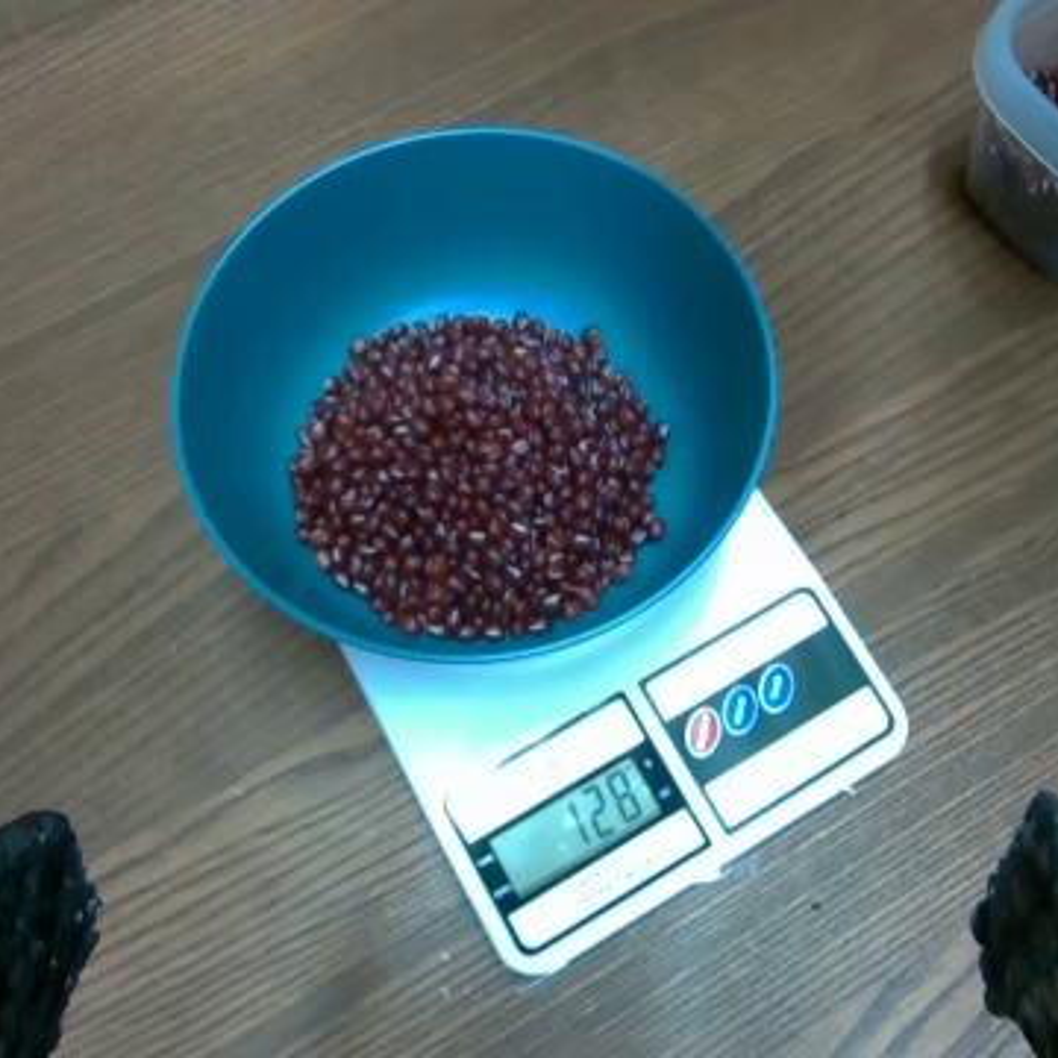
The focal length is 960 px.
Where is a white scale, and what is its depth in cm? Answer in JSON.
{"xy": [615, 759], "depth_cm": 30.7}
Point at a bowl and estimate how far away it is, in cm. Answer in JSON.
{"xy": [498, 221], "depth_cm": 32.0}
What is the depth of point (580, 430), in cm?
31.2
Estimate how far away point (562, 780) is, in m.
0.305
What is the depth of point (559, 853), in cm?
29.9
